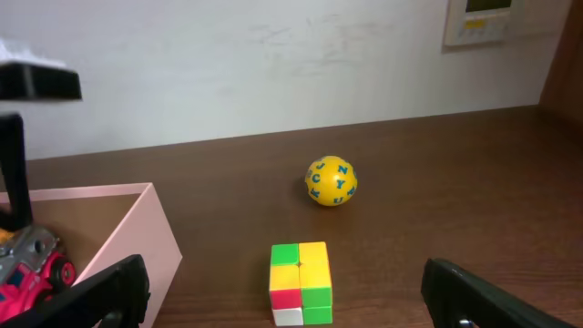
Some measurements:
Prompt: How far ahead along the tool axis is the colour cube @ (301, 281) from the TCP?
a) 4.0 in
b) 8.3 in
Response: a)

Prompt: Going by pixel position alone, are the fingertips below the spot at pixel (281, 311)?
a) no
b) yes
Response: a)

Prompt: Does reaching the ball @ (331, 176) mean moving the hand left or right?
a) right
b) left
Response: a)

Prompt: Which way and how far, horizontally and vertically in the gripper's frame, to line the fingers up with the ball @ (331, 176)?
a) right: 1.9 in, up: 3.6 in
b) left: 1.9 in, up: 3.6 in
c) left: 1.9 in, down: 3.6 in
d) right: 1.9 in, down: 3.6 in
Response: d)

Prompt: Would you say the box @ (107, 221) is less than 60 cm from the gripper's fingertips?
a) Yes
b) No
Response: a)

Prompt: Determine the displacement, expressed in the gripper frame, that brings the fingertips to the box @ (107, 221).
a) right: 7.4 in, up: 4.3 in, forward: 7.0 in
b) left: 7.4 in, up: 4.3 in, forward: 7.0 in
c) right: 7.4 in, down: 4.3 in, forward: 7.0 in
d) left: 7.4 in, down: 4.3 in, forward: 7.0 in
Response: d)

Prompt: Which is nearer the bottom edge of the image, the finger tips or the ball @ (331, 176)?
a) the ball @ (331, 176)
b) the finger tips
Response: b)

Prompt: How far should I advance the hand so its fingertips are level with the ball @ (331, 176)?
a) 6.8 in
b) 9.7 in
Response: b)

